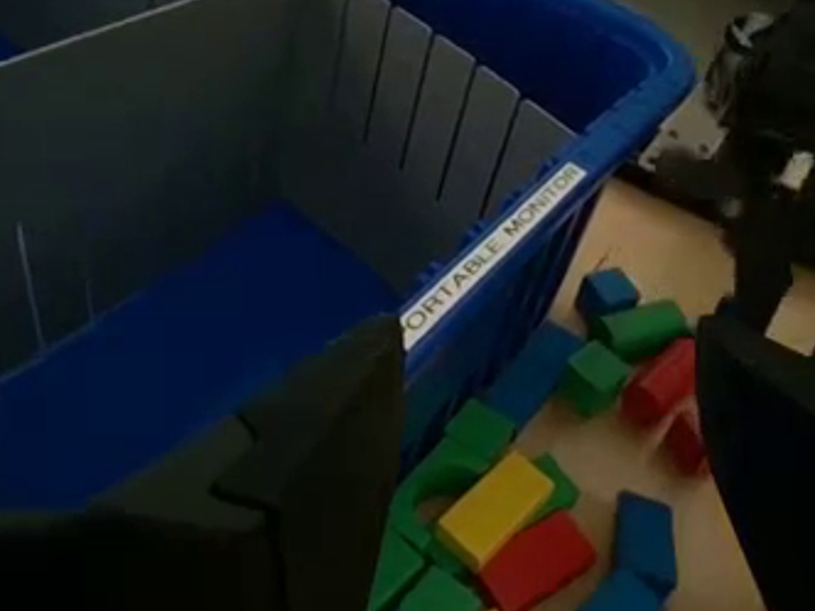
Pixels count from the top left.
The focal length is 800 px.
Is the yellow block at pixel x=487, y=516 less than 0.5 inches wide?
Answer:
No.
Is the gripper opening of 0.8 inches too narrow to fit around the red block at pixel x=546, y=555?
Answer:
Yes.
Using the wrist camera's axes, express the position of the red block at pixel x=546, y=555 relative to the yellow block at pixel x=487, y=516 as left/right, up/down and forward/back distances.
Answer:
1.2 inches right, 0.9 inches down, 0.2 inches forward.
